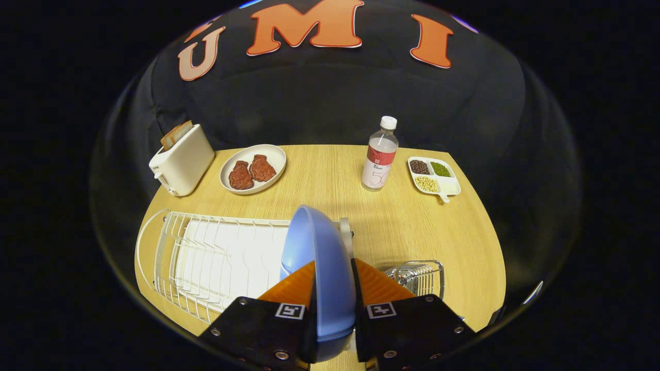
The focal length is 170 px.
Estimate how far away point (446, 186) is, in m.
0.37
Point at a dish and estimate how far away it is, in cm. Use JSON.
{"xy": [271, 154], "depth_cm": 44.8}
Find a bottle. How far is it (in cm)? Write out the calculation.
Position in the image: (379, 154)
Edges: (367, 148), (394, 157)
Span in pixels = √((394 - 367)² + (157 - 148)²) = 28 px
Actual span ≈ 5.2 cm
Depth = focal length · actual span / span in pixels = 170 · 5.2 / 28 = 31.6 cm
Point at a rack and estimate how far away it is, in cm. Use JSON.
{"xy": [206, 257], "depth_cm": 24.8}
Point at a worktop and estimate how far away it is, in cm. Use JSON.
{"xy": [320, 174], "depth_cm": 41.0}
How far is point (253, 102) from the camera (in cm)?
44.5
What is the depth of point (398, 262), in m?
0.27
